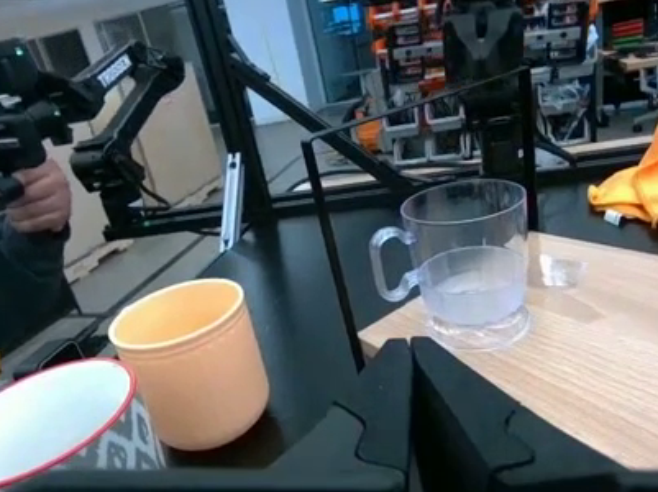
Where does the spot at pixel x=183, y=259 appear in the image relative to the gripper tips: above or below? Above.
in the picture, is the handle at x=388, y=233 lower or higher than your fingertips Higher.
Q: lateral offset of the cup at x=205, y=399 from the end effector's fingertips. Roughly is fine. Left 10 centimeters.
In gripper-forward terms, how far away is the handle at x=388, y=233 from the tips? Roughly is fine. 20 centimeters.
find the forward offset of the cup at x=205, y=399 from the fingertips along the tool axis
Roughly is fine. 18 centimeters.
